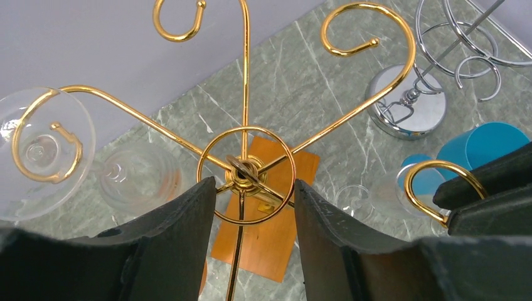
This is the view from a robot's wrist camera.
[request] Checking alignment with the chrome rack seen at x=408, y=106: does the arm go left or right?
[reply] Right
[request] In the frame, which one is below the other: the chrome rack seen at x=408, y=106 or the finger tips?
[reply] The finger tips
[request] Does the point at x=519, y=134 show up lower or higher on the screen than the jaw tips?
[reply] Higher
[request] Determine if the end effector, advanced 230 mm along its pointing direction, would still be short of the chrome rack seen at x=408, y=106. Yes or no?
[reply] Yes
